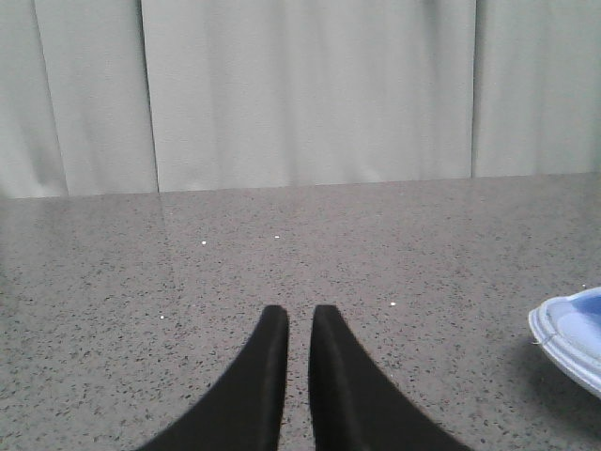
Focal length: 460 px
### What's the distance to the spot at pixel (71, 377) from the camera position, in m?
0.274 metres

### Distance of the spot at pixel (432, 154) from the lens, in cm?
66.1 centimetres

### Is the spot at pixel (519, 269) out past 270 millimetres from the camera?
Yep

